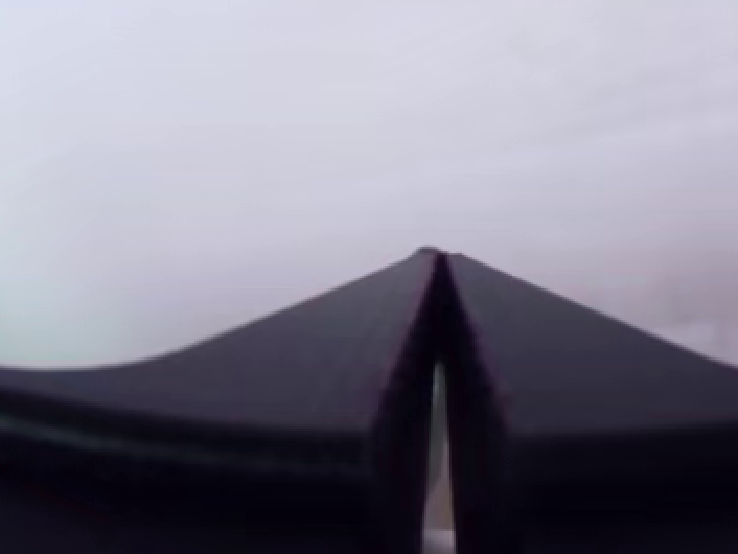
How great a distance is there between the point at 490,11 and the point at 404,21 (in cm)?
5.5

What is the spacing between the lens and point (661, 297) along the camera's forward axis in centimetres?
53.7

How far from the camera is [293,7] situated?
440 millimetres

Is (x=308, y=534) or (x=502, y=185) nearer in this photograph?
(x=308, y=534)

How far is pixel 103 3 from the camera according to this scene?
47.0 cm

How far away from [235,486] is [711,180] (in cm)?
49.0

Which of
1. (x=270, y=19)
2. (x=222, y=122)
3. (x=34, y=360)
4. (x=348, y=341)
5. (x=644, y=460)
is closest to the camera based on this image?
(x=644, y=460)

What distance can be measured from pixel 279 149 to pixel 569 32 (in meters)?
0.226

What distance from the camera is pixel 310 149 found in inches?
20.20

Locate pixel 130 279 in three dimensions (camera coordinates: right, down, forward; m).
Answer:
(-0.225, 0.010, 0.661)

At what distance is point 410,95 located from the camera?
0.465 meters

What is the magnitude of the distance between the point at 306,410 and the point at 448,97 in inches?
17.04

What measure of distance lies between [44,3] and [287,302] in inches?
12.49

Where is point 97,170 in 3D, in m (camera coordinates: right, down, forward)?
(-0.232, -0.080, 0.580)

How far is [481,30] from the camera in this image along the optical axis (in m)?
0.422

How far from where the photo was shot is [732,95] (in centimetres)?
41.4

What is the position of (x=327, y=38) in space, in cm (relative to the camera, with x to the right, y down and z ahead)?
(-2.9, -15.4, 45.0)

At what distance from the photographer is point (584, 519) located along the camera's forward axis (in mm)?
43

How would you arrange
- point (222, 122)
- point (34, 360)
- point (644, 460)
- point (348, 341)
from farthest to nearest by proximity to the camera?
point (34, 360), point (222, 122), point (348, 341), point (644, 460)

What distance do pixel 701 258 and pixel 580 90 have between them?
174 millimetres

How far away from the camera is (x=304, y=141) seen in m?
0.509

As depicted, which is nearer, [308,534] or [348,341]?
[308,534]

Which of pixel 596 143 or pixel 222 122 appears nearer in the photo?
pixel 596 143
